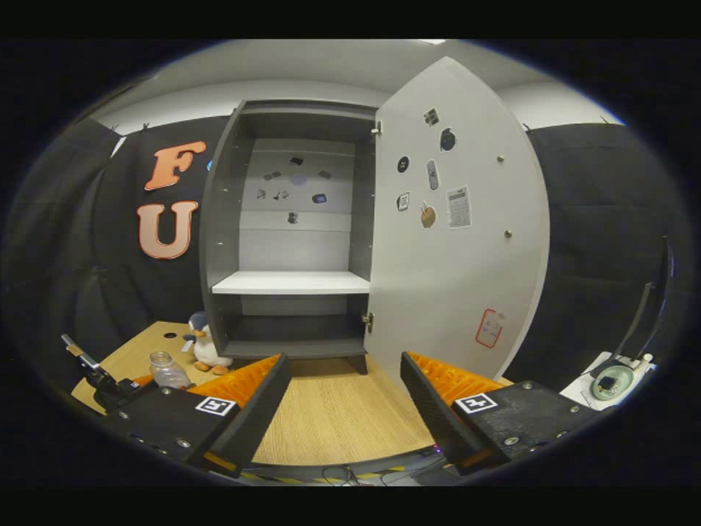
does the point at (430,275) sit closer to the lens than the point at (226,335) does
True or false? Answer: True.
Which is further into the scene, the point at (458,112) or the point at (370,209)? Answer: When the point at (458,112) and the point at (370,209) are compared by camera distance, the farther is the point at (370,209).
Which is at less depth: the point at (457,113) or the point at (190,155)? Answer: In the depth comparison of the point at (457,113) and the point at (190,155), the closer one is the point at (457,113).
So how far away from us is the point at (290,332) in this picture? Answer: From the lens, the point at (290,332) is about 72.6 cm away.
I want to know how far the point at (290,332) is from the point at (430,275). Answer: The point at (290,332) and the point at (430,275) are 57.1 cm apart.
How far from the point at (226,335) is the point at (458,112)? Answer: The Euclidean distance from the point at (458,112) to the point at (226,335) measures 80.3 cm.
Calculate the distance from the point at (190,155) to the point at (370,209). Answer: The point at (190,155) and the point at (370,209) are 92.0 cm apart.
